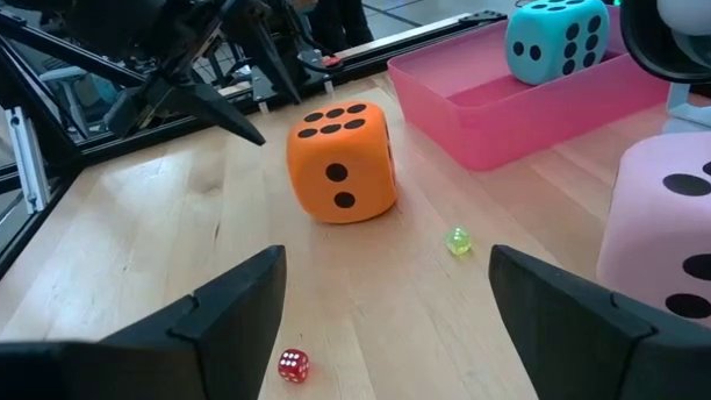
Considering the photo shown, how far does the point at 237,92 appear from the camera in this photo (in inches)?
25.03

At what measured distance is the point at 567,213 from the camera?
27.6cm

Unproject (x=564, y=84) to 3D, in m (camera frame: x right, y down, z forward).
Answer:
(0.172, -0.095, 0.308)

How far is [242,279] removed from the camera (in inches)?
3.20

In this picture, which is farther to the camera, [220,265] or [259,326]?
[220,265]

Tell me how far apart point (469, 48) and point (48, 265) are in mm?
527

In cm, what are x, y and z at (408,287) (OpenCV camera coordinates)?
(3.6, 6.0, 25.7)

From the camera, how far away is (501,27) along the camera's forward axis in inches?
17.82

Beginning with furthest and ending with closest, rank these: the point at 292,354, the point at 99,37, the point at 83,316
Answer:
1. the point at 83,316
2. the point at 99,37
3. the point at 292,354

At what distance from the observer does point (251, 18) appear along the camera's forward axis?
276mm

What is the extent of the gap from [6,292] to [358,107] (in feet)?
1.245

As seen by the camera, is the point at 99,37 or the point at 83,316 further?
the point at 83,316

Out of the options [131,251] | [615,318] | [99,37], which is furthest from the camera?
[131,251]

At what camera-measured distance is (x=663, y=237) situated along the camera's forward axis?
0.166 meters

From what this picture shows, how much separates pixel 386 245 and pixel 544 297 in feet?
0.702

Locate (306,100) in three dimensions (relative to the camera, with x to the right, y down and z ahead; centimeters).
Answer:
(-7.7, -15.5, 58.7)

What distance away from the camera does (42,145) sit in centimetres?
54.0

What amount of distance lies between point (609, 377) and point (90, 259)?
437mm

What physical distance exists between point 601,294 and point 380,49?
2.132 feet

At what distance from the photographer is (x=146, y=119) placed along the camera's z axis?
30.6 cm

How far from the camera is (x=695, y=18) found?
228 mm

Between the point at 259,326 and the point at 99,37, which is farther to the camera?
the point at 99,37

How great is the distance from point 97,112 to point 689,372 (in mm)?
2752
